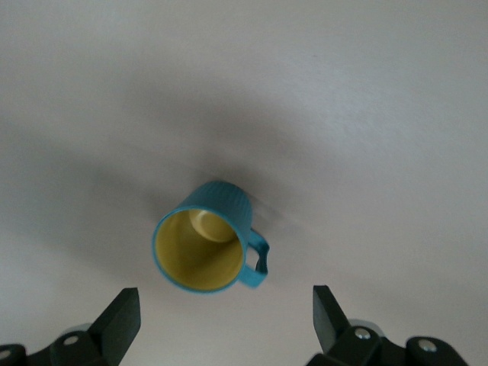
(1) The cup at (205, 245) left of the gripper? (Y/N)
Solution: Y
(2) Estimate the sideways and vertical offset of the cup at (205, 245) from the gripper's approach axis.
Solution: Move the gripper 3.2 cm left and 2.6 cm down.
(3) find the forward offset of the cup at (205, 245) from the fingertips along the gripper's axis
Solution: Something like 16.1 cm.
